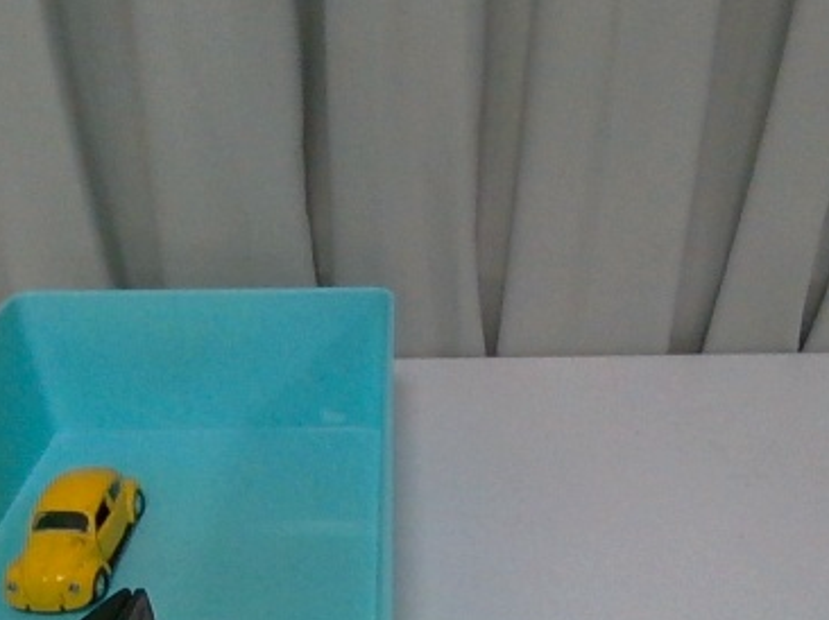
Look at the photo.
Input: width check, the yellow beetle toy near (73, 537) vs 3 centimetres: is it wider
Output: Yep
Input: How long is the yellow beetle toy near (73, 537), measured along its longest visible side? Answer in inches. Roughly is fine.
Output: Approx. 3 inches
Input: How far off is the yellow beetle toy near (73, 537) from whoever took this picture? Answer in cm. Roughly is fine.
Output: Approx. 44 centimetres
